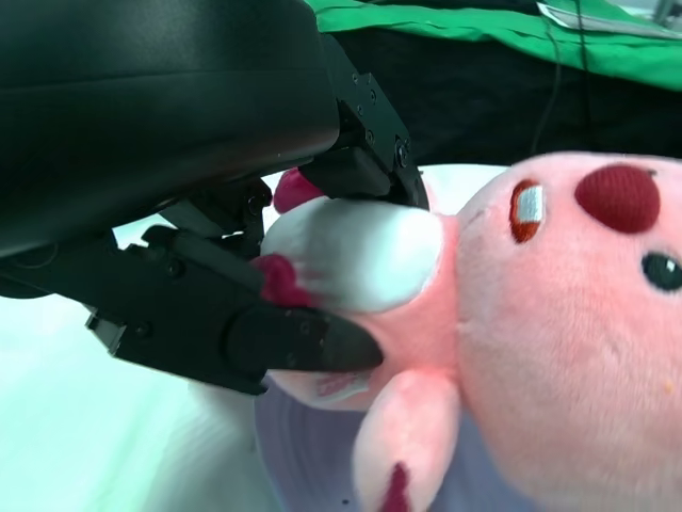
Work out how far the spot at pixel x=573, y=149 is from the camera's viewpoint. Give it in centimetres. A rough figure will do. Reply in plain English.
From where the picture was taken, the spot at pixel x=573, y=149 is about 80 cm away.
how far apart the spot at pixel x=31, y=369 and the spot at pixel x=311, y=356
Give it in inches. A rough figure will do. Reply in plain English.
A straight line from the spot at pixel x=31, y=369 to the spot at pixel x=311, y=356 would be 8 in long.
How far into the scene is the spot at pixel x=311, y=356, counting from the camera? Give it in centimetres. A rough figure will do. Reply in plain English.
The spot at pixel x=311, y=356 is at a depth of 10 cm.
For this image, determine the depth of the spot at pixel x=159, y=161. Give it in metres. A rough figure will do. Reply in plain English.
The range from the camera to the spot at pixel x=159, y=161 is 0.06 m.
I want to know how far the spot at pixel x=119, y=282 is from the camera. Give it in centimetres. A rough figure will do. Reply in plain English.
The spot at pixel x=119, y=282 appears at a camera distance of 8 cm.
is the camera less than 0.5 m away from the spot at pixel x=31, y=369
Yes.
